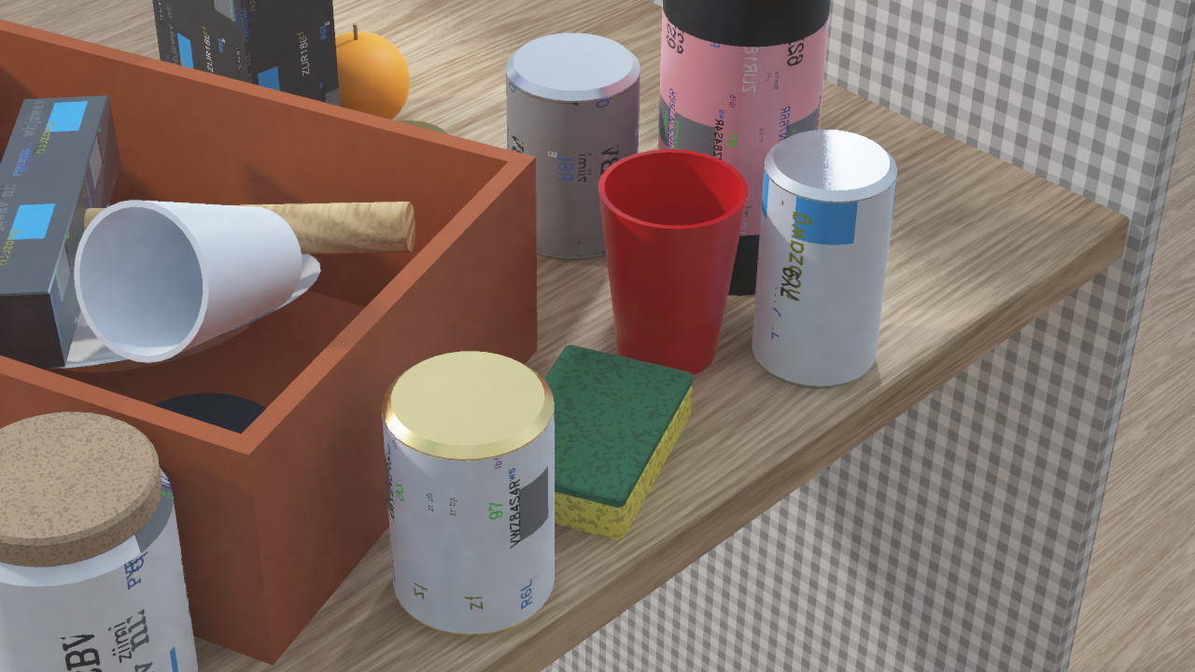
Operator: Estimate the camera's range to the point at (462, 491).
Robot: ~85.6 centimeters
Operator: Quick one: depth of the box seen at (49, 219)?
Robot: ~97.5 centimeters
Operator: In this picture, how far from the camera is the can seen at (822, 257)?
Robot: ~100.8 centimeters
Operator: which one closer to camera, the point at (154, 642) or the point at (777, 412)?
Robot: the point at (154, 642)
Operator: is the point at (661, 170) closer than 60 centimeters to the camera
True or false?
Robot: false
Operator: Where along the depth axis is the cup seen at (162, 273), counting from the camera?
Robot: ~95.3 centimeters
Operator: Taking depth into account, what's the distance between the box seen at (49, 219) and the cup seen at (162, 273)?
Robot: ~6.8 centimeters
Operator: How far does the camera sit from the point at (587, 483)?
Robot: ~95.5 centimeters
